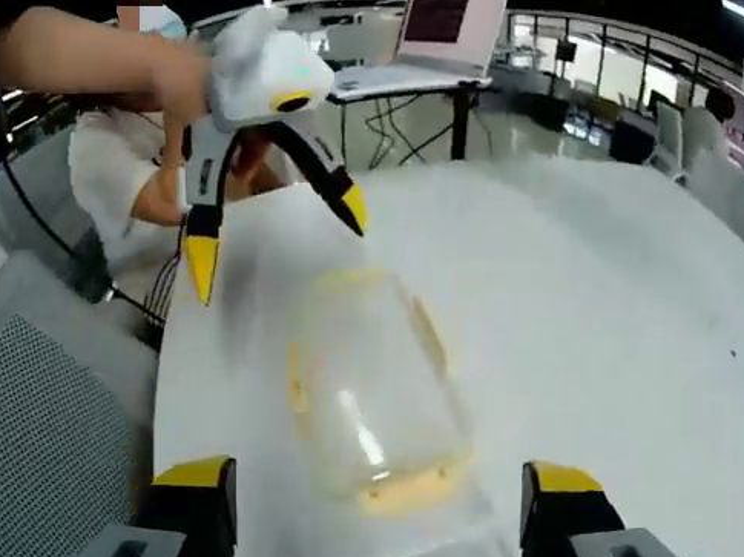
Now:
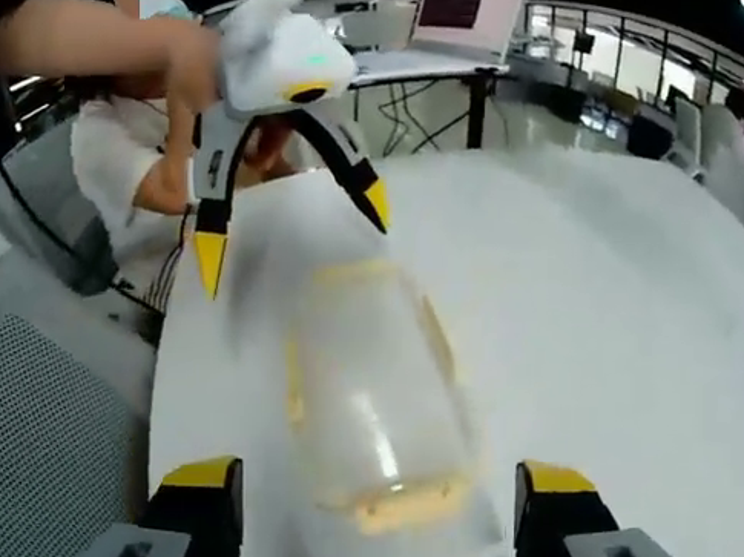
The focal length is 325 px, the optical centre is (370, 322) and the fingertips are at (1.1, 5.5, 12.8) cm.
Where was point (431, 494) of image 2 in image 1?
[429, 476]
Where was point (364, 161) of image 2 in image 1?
[340, 169]
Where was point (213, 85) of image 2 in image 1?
[203, 98]
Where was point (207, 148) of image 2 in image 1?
[198, 157]
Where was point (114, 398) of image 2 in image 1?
[116, 400]
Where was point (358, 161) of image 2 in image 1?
[334, 169]
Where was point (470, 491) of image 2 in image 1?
[465, 471]
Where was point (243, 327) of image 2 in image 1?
[236, 335]
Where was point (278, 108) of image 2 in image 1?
[262, 119]
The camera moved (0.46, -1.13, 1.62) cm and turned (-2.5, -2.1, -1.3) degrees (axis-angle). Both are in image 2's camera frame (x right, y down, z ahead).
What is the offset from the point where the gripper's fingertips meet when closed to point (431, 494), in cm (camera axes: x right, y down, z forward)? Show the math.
In image 1: (429, 476)
Lens distortion: too large to triangulate
Depth: about 16.7 cm
Right of the camera: about 3.5 cm
Down from the camera: about 10.0 cm
Offset = (right, down, depth) - fingertips = (3.5, 10.0, 16.7) - (1.1, 5.5, 12.8) = (2.4, 4.5, 3.9) cm
If I closed now, would that point be between the fingertips? no
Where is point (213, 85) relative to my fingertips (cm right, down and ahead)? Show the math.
In image 1: (203, 98)
Lens distortion: too large to triangulate
Depth: about 15.3 cm
Right of the camera: about -10.3 cm
Down from the camera: about -15.6 cm
Offset = (right, down, depth) - fingertips = (-10.3, -15.6, 15.3) - (1.1, 5.5, 12.8) = (-11.4, -21.1, 2.5) cm
If I closed now, would that point be between the fingertips? no
